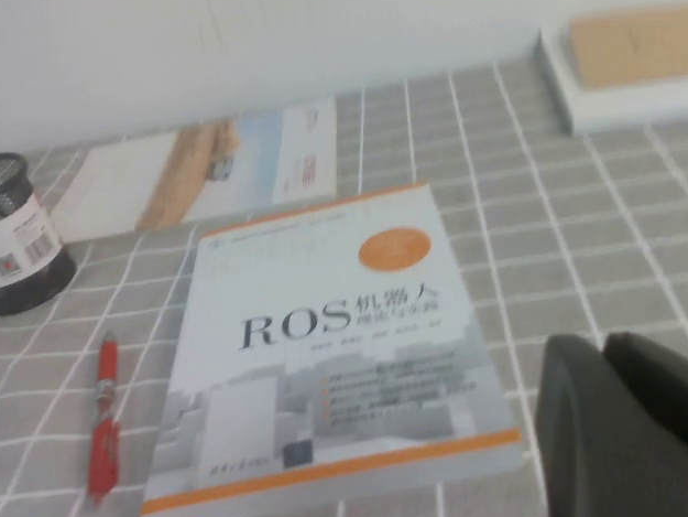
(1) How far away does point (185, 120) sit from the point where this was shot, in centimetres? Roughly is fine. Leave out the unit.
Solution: 78
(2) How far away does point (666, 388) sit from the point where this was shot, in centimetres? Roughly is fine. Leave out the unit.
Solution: 9
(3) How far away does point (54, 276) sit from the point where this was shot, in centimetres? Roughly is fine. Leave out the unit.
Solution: 53
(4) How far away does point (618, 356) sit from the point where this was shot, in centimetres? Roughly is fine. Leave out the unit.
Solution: 11
